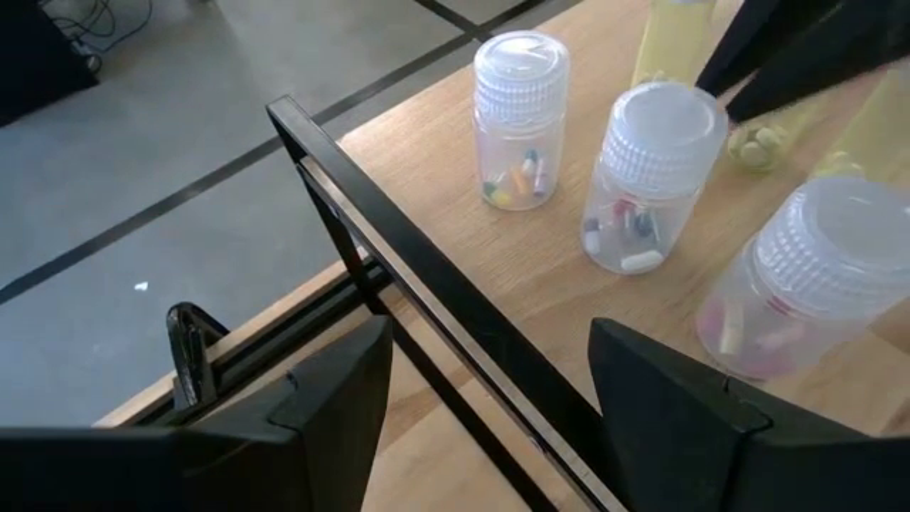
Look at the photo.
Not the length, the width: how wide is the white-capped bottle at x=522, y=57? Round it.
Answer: 3 centimetres
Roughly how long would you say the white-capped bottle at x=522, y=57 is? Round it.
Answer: 7 centimetres
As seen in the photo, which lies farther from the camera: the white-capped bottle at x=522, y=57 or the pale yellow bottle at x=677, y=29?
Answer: the pale yellow bottle
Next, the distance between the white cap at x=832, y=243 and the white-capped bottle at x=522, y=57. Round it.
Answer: 10 centimetres
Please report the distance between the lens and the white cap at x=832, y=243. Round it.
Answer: 11 centimetres
